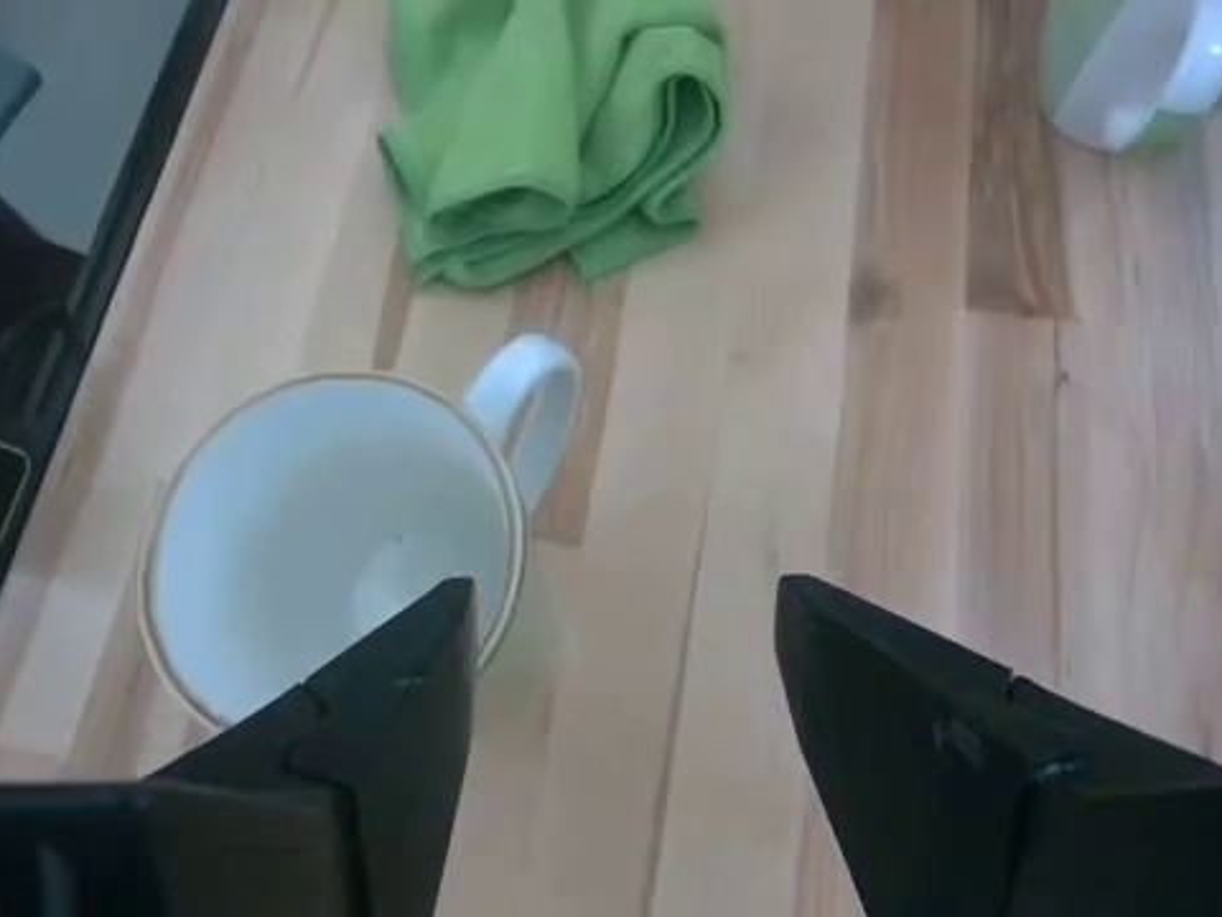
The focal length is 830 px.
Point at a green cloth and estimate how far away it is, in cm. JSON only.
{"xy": [553, 138], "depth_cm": 31.8}
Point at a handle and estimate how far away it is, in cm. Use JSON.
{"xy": [530, 373], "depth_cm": 22.1}
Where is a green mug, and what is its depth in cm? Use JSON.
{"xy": [1151, 62], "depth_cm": 26.7}
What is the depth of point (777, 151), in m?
0.354
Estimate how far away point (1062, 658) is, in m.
0.277
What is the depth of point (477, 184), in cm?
31.7
